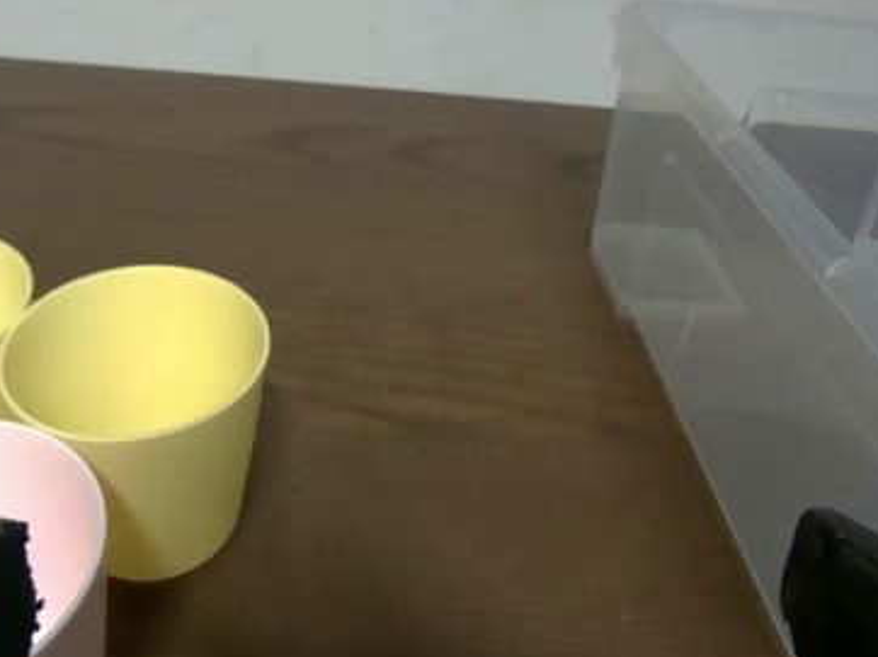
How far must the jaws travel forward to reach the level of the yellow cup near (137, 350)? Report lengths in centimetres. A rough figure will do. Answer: 16 cm
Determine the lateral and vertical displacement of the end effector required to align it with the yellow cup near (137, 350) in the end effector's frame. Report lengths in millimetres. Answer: 89 mm to the left / 71 mm down
